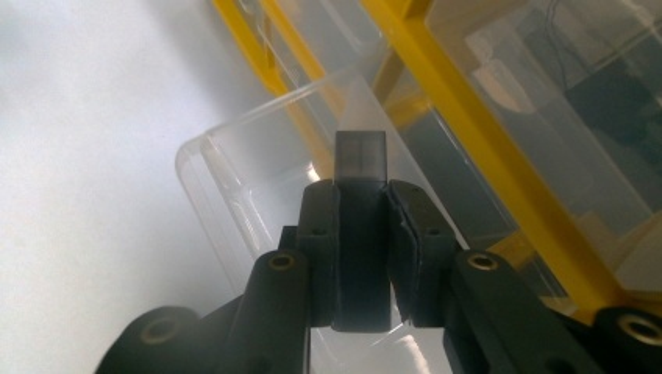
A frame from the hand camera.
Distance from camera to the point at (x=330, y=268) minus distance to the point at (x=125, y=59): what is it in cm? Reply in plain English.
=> Depth difference is -26.1 cm.
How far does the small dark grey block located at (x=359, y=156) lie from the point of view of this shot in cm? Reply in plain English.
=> That's 10.8 cm.
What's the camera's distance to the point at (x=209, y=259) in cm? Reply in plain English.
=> Its depth is about 29.8 cm.
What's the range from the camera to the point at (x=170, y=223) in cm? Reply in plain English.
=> About 30.2 cm.
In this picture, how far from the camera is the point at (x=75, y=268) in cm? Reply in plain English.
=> The point at (x=75, y=268) sits about 28.5 cm away.
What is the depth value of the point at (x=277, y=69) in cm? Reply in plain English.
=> The camera is 31.8 cm from the point at (x=277, y=69).
